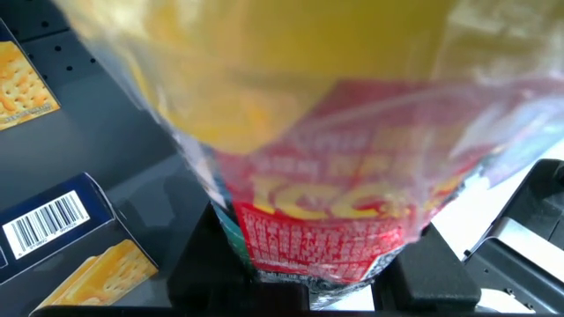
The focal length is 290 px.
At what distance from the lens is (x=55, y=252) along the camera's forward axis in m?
0.12

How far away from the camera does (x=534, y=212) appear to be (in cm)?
44.6

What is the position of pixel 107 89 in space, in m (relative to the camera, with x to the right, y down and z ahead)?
(-0.192, -0.080, 0.316)

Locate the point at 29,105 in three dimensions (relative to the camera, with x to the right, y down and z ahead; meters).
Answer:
(-0.237, -0.053, 0.269)

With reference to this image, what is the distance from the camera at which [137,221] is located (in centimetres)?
23.9

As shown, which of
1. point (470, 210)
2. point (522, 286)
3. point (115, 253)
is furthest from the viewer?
point (470, 210)

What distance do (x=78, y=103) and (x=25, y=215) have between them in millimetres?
211

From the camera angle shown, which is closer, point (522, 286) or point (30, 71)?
point (30, 71)

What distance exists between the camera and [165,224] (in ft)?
0.79

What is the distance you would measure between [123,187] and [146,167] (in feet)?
0.09

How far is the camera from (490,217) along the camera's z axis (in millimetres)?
476

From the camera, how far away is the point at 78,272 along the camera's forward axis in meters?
0.15

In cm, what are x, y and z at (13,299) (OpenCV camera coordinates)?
(-11.8, 6.1, 12.6)

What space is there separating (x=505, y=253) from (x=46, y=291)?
1.675ft

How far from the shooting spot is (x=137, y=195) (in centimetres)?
25.2

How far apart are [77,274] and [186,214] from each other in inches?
4.14

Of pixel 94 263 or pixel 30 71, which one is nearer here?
pixel 94 263

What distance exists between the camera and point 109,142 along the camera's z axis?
0.28 metres

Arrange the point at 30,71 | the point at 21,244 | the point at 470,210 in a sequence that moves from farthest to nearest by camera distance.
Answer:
1. the point at 470,210
2. the point at 30,71
3. the point at 21,244

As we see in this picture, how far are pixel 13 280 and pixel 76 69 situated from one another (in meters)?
0.27

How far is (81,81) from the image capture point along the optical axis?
1.031 feet

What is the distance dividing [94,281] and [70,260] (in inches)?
1.36

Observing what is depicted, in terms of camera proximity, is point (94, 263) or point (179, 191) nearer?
point (94, 263)
